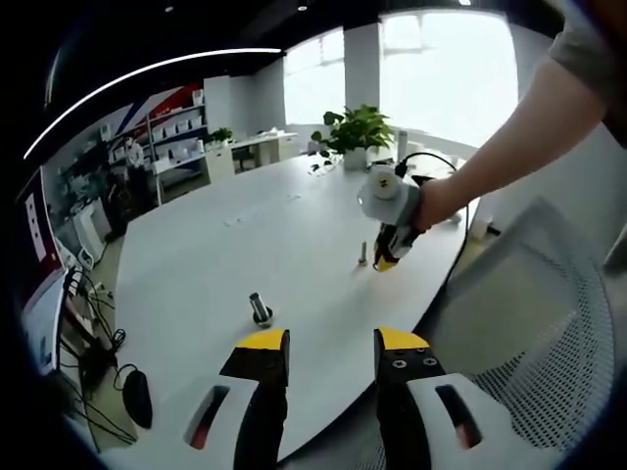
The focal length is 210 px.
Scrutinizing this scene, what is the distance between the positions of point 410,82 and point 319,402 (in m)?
3.080

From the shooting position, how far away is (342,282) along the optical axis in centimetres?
40.7

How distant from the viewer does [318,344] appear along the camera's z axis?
0.296 meters

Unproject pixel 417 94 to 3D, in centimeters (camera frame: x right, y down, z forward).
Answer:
(116.4, -186.0, 202.5)

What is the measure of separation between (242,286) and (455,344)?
41.6cm

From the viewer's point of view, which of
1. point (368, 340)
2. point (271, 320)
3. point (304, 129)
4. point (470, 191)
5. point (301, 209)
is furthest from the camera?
point (304, 129)

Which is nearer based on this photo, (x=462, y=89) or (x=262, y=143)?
(x=462, y=89)

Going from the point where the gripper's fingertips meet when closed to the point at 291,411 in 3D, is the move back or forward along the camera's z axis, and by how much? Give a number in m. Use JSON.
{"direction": "forward", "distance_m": 0.078}

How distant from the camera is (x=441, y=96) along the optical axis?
6.010 ft

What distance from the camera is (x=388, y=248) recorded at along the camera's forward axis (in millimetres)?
345

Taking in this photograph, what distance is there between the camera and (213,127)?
13.895 feet

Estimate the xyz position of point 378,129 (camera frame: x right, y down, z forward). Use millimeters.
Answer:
(261, -557, 940)

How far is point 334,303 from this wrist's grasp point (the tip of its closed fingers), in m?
0.250

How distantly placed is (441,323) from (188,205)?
40.72 inches

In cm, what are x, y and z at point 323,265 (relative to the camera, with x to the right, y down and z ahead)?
(-0.9, 6.0, 44.9)

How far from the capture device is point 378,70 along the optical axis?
2.117m

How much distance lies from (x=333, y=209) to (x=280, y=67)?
4.897m

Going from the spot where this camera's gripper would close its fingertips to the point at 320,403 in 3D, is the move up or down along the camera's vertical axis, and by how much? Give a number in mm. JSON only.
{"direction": "down", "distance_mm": 171}

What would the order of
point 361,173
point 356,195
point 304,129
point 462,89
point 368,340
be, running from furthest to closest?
point 304,129, point 462,89, point 361,173, point 356,195, point 368,340

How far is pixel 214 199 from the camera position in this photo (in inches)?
32.70

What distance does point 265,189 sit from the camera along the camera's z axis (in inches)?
34.31

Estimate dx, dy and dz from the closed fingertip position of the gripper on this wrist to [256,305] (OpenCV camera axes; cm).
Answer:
(-10.8, 5.4, 17.2)

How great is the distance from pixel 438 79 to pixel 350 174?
2199 millimetres

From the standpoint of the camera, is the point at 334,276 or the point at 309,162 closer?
the point at 334,276

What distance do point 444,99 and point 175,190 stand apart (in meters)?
5.104

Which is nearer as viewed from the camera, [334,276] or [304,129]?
[334,276]

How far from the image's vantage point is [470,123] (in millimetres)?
1751
